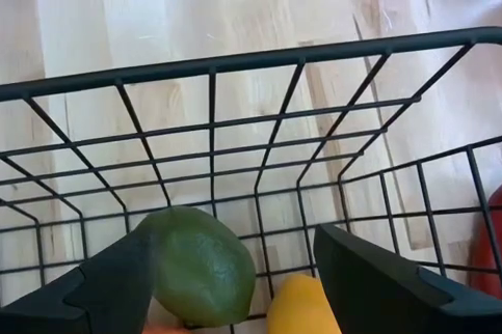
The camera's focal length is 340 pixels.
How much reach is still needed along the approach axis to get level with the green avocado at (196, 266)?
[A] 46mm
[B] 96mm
A
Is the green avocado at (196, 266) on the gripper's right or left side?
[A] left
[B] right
A
